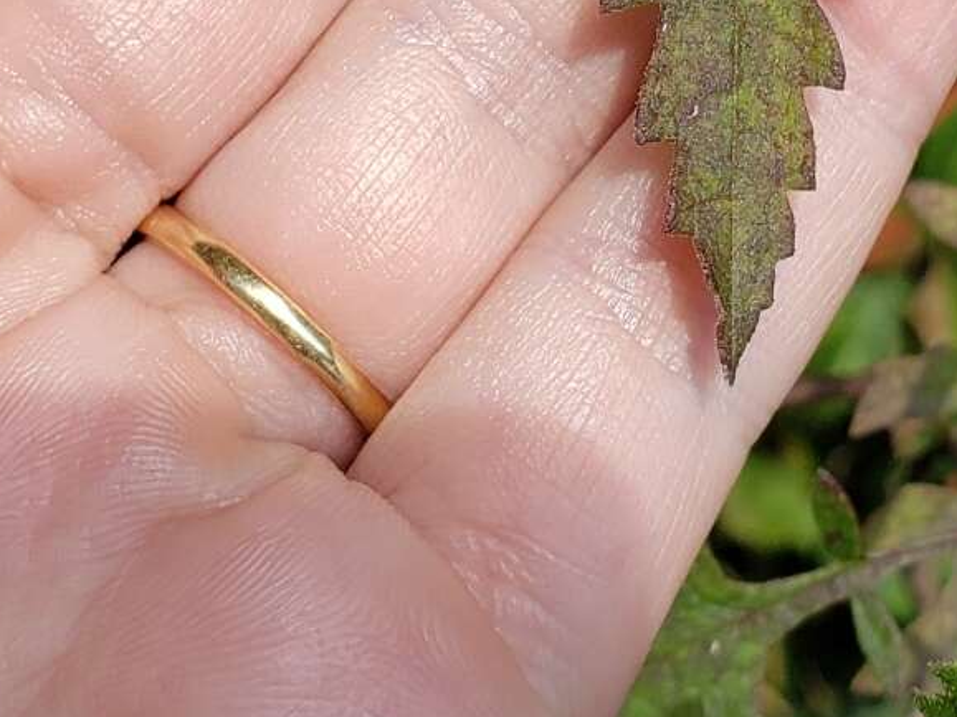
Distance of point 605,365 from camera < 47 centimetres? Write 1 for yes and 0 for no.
1

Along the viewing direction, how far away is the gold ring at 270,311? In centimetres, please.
20

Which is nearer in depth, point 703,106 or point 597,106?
point 703,106

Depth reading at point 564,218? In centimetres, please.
20

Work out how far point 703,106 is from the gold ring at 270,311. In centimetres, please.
4

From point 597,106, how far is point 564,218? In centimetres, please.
1

